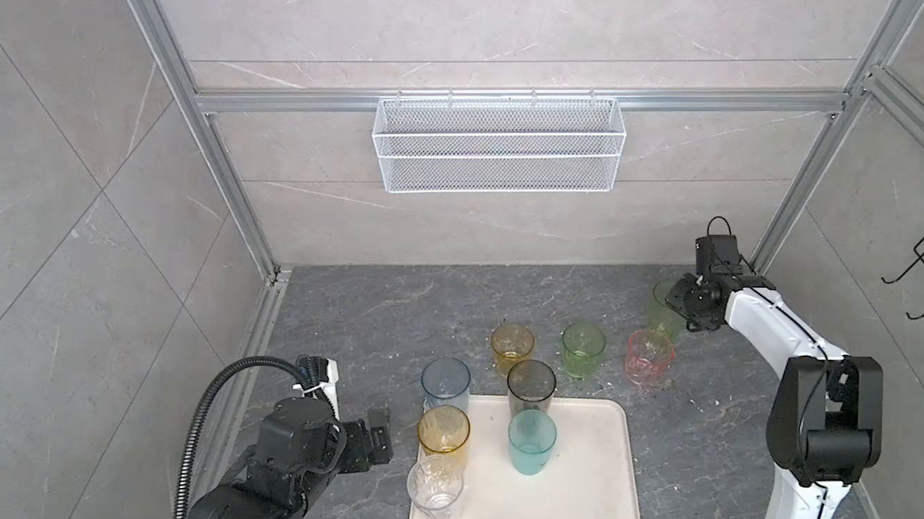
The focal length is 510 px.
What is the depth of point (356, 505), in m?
0.874
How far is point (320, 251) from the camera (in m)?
1.247
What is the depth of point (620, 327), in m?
1.125
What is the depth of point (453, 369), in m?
0.889
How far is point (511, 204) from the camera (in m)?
1.134
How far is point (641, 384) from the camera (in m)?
1.028
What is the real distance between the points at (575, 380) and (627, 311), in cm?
22.9
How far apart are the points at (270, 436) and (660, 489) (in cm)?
67.6
